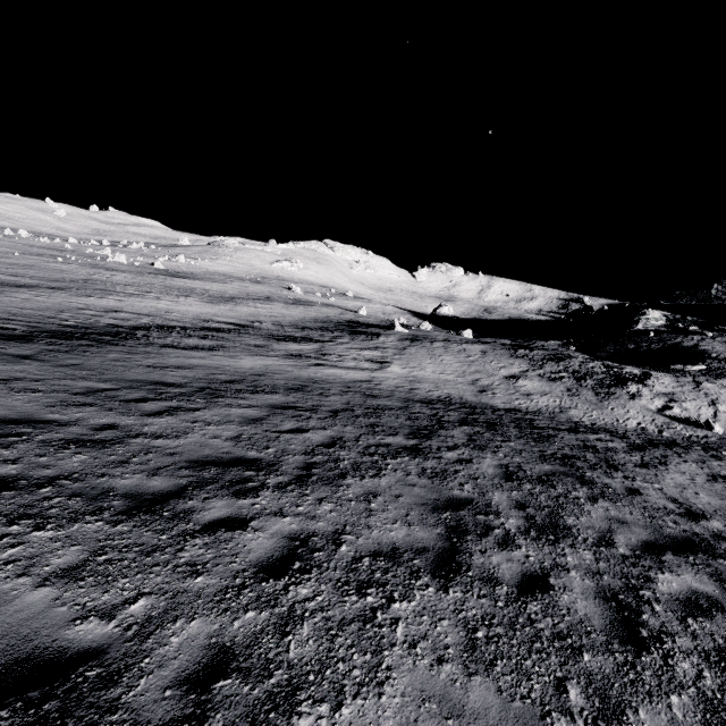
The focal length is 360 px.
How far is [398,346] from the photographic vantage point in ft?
91.1

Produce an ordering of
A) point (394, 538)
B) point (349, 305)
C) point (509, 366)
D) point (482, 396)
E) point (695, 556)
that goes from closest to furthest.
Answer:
1. point (394, 538)
2. point (695, 556)
3. point (482, 396)
4. point (509, 366)
5. point (349, 305)

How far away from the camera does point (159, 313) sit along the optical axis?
25328mm

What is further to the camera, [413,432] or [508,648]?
[413,432]

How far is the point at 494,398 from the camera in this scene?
18.1 metres

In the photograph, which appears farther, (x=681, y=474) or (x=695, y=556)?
(x=681, y=474)

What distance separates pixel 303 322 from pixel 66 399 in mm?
27241

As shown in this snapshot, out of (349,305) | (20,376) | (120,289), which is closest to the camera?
(20,376)

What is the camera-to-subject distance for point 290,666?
10.2ft

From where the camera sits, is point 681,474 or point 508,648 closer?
point 508,648

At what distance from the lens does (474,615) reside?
407 cm

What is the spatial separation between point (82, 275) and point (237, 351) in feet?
99.2

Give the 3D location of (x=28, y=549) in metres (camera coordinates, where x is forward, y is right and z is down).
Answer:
(3.86, -3.56, 1.99)

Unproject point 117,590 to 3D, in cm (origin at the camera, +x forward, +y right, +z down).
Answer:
(356, -241, 223)

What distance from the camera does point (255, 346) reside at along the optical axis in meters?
20.9

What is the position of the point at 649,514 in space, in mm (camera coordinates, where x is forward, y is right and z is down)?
(7570, 5973, 3158)

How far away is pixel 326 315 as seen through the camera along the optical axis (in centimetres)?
4344

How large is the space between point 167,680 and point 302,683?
1055 millimetres

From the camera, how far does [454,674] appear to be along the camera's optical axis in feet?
10.9

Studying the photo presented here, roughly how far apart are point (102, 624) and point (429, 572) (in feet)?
11.4

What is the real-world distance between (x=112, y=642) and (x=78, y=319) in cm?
2068

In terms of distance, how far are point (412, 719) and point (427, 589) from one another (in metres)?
1.52

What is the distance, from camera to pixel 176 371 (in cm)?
1268
